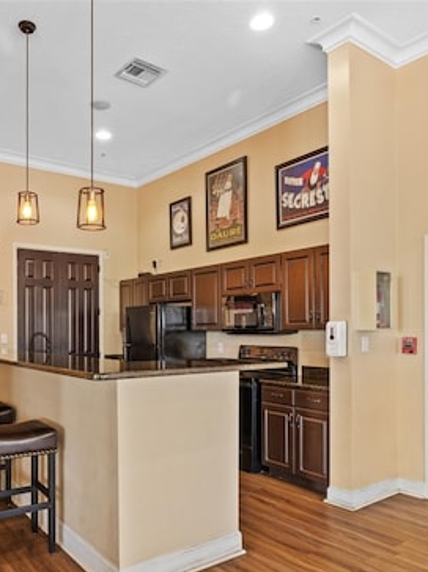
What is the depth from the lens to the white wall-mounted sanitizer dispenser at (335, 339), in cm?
358.2
